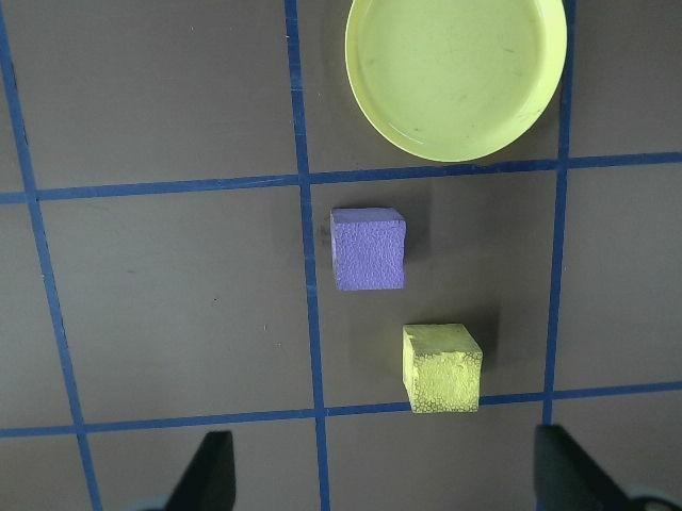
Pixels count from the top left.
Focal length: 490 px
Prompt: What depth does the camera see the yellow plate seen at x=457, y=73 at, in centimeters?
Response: 43

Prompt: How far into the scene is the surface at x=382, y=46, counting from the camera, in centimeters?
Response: 42

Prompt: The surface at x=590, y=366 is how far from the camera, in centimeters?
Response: 51

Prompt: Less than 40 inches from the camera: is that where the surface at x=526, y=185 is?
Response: yes

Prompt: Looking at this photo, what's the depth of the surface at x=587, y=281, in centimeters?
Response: 48

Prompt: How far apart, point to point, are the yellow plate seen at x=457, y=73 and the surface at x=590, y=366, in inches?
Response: 13

